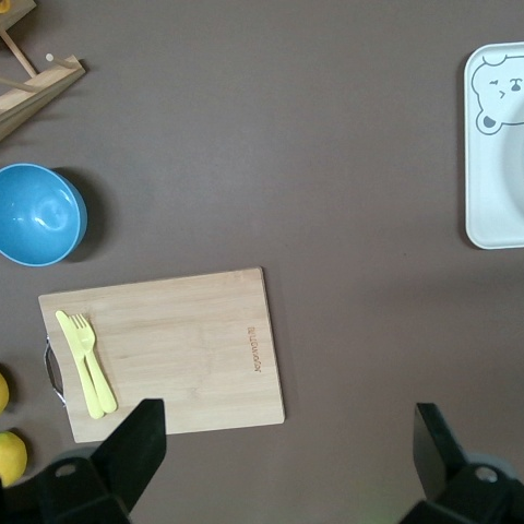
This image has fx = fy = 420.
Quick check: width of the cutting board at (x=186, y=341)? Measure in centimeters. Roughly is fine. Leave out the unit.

33

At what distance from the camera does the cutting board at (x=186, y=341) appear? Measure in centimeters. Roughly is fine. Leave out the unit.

62

